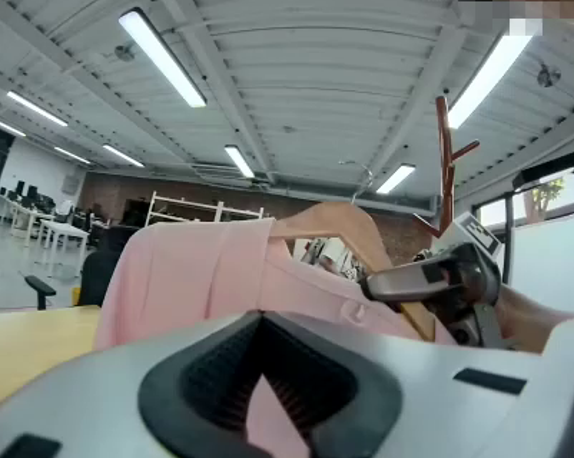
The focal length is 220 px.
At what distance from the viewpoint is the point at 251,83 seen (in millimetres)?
2025

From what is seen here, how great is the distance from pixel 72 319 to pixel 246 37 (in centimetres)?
222.5

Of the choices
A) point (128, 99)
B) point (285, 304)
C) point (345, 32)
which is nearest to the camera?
point (285, 304)

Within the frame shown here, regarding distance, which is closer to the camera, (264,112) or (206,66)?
(206,66)

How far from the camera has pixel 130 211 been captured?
4.459 m

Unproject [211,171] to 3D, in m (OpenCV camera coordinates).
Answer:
(-1.608, -1.232, 4.329)

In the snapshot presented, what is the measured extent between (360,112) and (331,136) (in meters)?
0.671

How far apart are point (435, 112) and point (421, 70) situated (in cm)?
65.2

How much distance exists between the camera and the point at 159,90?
217.1 cm

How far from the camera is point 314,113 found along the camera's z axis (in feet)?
8.011

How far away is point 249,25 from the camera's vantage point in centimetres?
128.9

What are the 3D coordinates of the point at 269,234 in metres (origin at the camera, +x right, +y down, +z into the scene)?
(-0.018, 0.005, 0.227)

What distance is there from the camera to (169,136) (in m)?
3.491

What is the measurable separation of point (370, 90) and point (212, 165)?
3.399 metres

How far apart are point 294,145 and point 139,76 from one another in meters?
2.408

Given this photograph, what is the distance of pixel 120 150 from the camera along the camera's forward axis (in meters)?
3.589

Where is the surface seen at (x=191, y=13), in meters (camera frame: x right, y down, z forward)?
(-0.674, -1.590, 1.066)

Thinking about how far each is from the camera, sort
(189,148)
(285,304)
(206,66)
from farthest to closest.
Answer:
(189,148) → (206,66) → (285,304)

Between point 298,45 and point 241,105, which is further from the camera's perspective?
point 241,105

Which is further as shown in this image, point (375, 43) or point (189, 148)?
point (189, 148)

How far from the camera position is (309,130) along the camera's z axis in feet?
9.305

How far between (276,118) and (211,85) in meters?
0.951

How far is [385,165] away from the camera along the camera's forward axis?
3432 mm
